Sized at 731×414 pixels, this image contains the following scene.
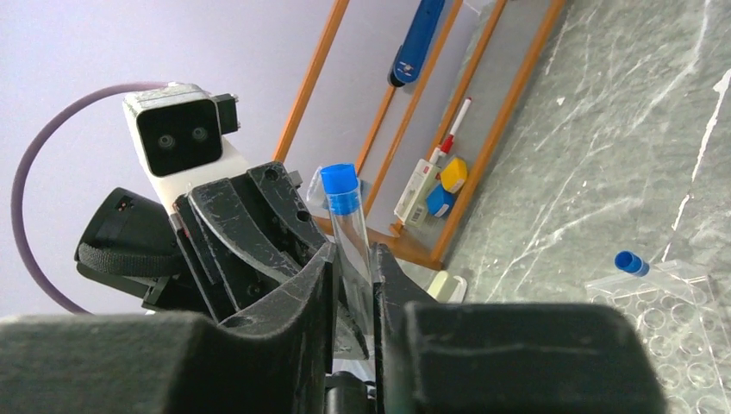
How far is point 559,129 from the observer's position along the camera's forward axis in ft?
1.517

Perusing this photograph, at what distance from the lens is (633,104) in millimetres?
379

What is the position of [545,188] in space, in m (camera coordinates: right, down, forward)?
(0.208, -0.020, 0.448)

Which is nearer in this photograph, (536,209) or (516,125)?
(536,209)

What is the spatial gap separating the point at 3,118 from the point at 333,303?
0.745 meters

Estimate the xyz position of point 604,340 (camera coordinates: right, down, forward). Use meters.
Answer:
(0.021, 0.012, 0.033)

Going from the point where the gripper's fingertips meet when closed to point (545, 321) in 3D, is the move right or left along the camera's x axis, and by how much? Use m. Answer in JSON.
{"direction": "right", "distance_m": 0.022}

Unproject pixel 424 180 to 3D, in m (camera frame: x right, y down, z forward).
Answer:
(0.088, -0.041, 0.631)

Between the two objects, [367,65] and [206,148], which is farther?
[367,65]

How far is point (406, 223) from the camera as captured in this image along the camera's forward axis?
64.9cm

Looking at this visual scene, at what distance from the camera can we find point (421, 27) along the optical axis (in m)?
0.531

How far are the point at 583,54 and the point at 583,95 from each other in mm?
65

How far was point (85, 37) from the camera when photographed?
59.6 centimetres

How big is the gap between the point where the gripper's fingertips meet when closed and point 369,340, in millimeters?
35

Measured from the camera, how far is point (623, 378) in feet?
0.101

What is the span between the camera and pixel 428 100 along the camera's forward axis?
2.430 ft

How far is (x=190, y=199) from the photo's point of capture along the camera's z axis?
193 mm

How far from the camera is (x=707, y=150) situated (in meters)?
0.302

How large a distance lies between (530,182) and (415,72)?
0.218 metres

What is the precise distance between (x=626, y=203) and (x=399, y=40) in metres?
0.563

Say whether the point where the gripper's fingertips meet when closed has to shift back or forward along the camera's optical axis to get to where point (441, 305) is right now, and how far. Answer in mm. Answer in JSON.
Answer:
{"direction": "back", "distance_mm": 113}

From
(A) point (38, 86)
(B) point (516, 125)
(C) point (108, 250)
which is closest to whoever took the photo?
(C) point (108, 250)

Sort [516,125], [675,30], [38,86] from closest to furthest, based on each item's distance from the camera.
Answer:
[675,30] → [516,125] → [38,86]

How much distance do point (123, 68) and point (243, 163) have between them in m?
0.545

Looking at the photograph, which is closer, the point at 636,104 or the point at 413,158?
the point at 636,104

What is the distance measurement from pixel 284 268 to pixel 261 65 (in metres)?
0.606

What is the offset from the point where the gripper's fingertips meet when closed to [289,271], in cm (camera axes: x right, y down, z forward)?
(-3.2, 1.2, 2.3)
